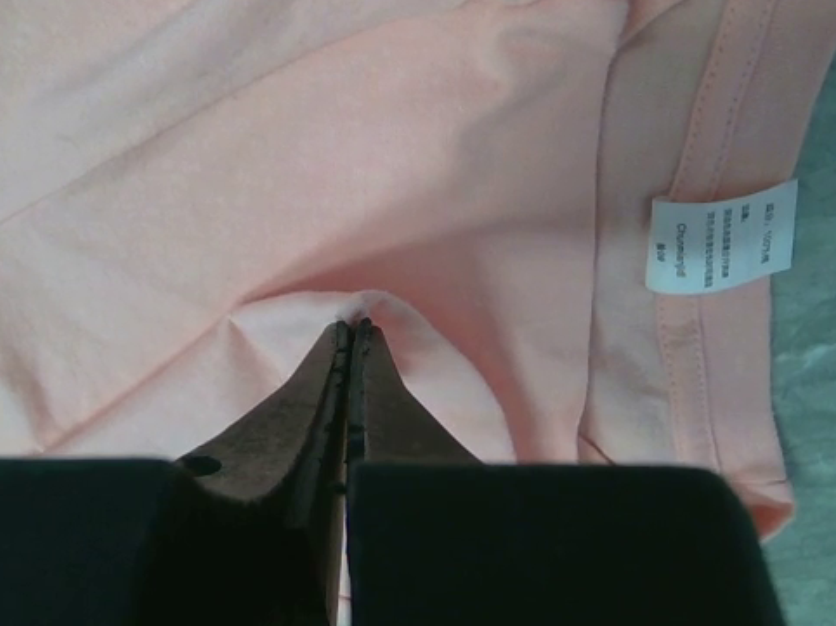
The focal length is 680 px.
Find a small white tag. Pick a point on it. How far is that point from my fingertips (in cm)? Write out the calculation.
Where the fingertips would meet: at (354, 339), depth ~ 14.9 cm
Small white tag: at (708, 248), depth ~ 16.8 cm
Forward = object depth - fingertip depth = 16.8 - 14.9 = 1.9 cm
Right of the fingertips ~ 8.7 cm
Down from the fingertips ~ -2.0 cm
Total distance = sqrt(forward**2 + right**2 + down**2) = sqrt(1.9**2 + 8.7**2 + (-2.0)**2) = 9.1 cm
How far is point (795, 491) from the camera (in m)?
0.203
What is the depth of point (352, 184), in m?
0.184
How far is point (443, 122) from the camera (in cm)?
17.2
